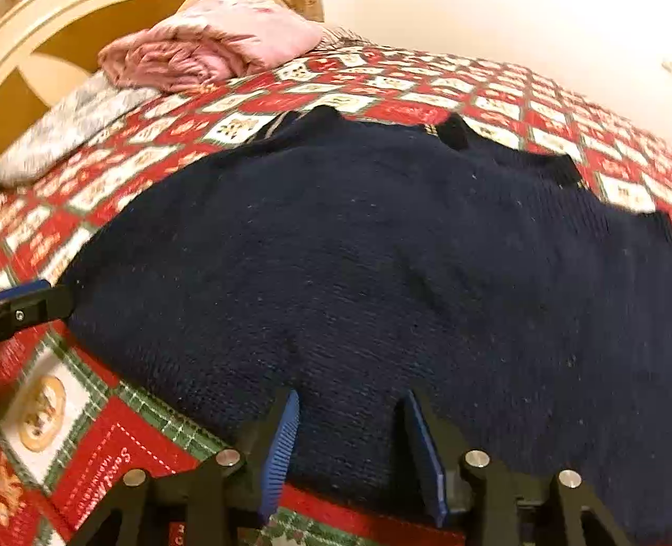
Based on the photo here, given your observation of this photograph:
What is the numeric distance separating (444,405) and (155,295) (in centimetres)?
14.7

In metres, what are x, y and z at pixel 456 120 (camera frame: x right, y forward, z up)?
(0.110, 0.266, 0.148)

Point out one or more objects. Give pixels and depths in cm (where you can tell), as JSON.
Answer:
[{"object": "headboard", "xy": [6, 89]}, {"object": "navy knitted sweater", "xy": [399, 278], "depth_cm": 14.9}]

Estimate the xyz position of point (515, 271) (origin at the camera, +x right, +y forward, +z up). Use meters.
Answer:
(0.094, 0.151, 0.003)

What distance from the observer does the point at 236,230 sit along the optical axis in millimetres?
170

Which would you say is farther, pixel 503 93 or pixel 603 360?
pixel 503 93

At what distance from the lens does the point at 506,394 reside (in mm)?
114

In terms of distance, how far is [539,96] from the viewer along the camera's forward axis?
1.836ft

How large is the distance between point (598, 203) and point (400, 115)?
0.777 ft

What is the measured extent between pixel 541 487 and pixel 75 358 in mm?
228

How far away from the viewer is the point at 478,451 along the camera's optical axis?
69mm

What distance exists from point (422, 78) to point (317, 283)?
0.598 metres

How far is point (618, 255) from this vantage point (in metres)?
0.162

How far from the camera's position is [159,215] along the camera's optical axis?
17.7cm

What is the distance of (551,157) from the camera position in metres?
0.243

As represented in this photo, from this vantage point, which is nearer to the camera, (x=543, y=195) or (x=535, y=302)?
(x=535, y=302)

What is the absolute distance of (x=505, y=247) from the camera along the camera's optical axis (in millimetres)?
164

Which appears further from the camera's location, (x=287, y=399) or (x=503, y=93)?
(x=503, y=93)
